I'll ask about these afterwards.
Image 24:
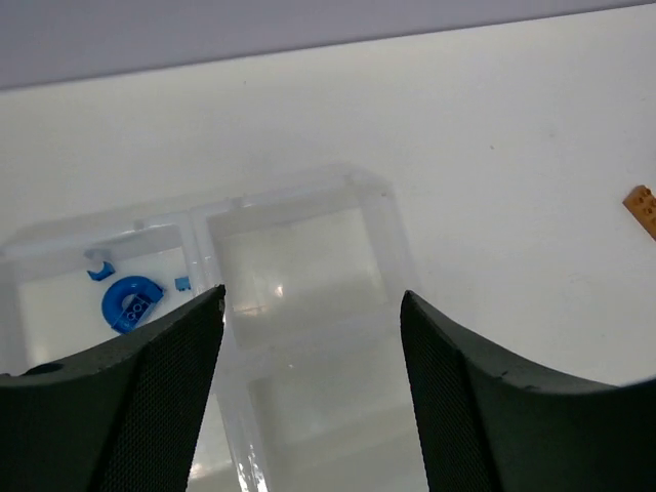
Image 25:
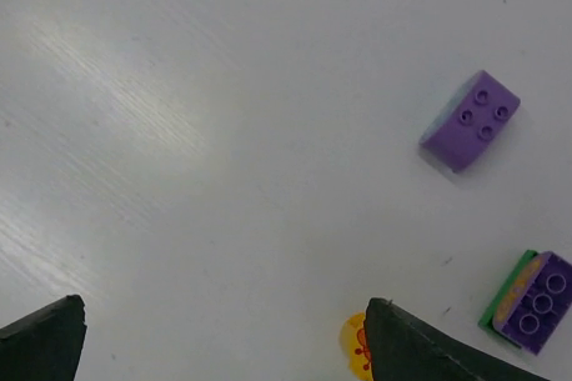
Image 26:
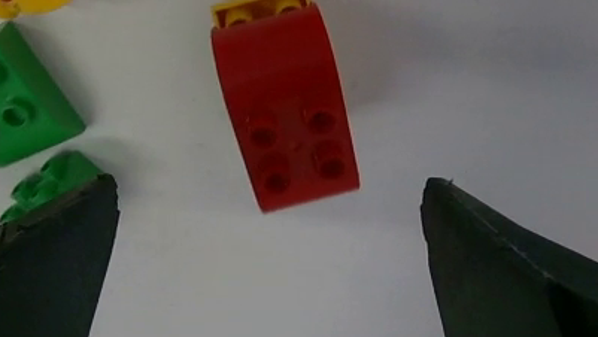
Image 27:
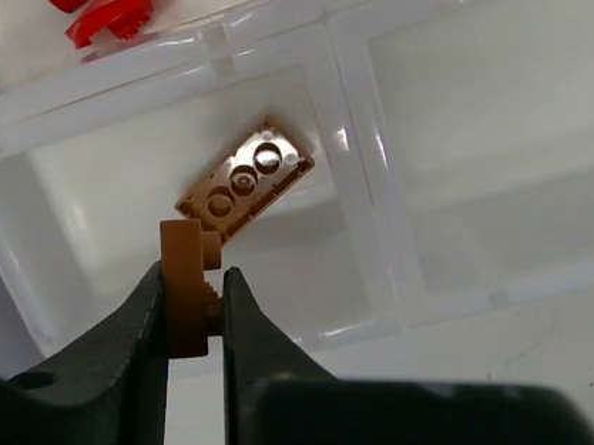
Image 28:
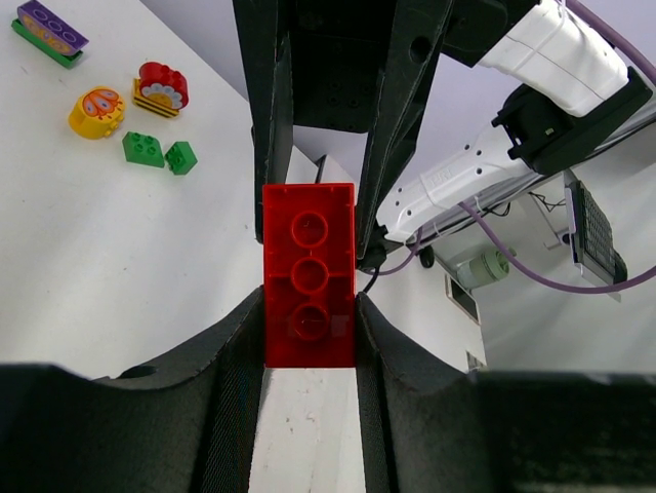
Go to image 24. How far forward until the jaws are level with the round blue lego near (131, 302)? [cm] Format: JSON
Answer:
{"value_cm": 9}
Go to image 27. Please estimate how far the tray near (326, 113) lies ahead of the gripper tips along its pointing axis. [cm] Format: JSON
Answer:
{"value_cm": 6}
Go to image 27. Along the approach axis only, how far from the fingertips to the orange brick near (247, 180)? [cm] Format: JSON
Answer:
{"value_cm": 10}
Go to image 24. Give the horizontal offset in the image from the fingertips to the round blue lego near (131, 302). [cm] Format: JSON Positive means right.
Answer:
{"right_cm": -16}
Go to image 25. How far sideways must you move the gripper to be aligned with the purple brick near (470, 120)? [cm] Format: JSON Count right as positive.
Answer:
{"right_cm": 15}
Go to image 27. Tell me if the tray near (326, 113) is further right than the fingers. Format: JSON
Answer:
{"value": true}
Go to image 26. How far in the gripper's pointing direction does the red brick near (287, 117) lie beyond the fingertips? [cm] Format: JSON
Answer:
{"value_cm": 2}
